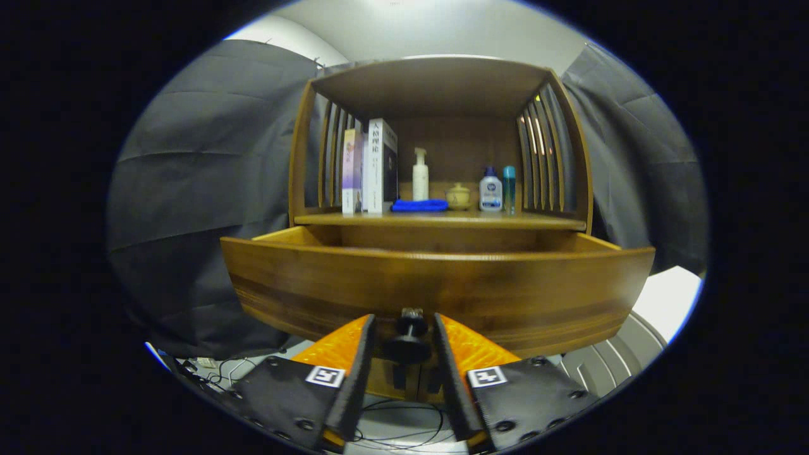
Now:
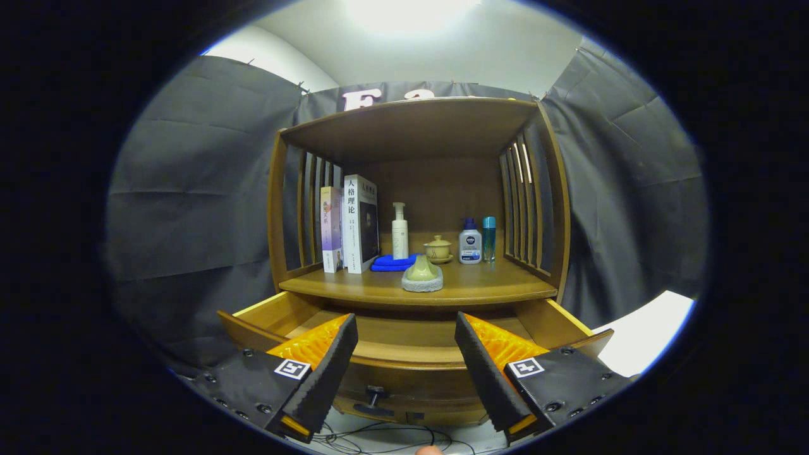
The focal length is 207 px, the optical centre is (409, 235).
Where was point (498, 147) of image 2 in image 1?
[515, 108]
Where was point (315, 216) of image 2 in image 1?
[337, 160]
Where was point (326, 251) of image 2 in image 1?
[346, 190]
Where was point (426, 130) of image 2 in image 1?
[449, 84]
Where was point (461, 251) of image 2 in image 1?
[482, 198]
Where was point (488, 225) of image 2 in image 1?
[508, 174]
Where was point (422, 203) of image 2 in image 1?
[442, 157]
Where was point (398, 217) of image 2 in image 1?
[419, 163]
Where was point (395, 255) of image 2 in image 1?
[416, 198]
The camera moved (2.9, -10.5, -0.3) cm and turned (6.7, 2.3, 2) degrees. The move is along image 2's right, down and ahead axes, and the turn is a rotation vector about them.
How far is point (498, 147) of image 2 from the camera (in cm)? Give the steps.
Same point in image 1: (515, 108)
Lens distortion: too large to triangulate
Depth ≈ 50.6 cm
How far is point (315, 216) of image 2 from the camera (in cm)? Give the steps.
Same point in image 1: (337, 160)
Lens distortion: too large to triangulate
Depth ≈ 51.7 cm
